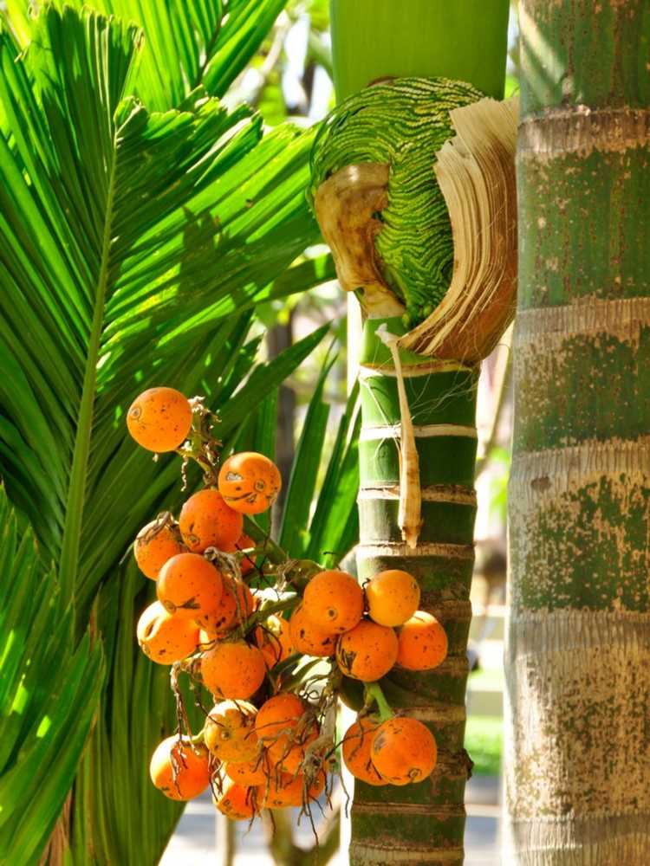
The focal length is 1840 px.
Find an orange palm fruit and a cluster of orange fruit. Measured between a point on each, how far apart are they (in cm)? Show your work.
Orange palm fruit: pixel (403, 751), depth: about 126.0 cm
Cluster of orange fruit: pixel (258, 644), depth: about 135.2 cm
Gap in the image plane: about 12.0 cm
Depth gap = 135.2 - 126.0 = 9.2 cm
Straight-line distance = sqrt(gap in the image plane^2 + depth gap^2) = sqrt(12.0^2 + 9.2^2) = 15.1 cm
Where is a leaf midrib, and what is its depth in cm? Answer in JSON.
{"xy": [87, 410], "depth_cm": 162.7}
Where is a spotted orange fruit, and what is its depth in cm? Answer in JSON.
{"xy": [333, 601], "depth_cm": 127.6}
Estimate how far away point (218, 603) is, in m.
1.30
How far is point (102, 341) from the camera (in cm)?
164.4
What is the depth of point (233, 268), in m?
1.65
